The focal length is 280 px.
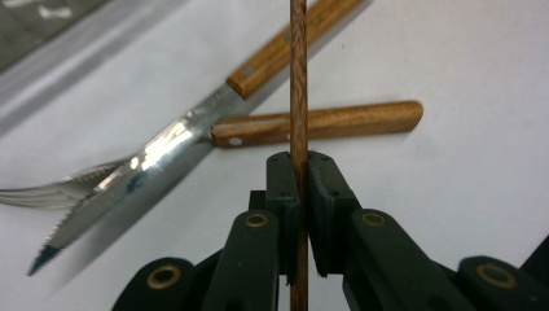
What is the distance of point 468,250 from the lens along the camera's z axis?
13.4 cm

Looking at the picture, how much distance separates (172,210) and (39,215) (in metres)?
0.060

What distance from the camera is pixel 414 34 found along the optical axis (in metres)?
0.155

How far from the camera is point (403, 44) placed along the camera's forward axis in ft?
0.502

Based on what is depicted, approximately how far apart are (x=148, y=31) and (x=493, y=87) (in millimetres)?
188

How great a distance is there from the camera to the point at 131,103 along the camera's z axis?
13.9 cm

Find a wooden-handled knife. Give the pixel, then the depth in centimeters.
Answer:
(194,132), 12.6 centimeters

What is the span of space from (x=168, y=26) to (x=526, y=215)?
20.7 cm

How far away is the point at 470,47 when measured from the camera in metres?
0.155

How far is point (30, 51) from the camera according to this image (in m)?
0.137

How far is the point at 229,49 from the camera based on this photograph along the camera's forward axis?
0.483 feet

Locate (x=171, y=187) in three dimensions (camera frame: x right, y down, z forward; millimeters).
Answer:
(-49, 15, 132)

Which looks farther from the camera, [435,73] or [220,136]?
[435,73]

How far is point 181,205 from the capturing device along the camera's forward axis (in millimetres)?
131

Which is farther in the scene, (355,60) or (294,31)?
(355,60)

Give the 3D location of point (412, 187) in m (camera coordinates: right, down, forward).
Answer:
(0.068, 0.016, 0.139)

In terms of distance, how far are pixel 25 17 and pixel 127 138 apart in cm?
6.6

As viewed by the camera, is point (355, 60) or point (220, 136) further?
point (355, 60)
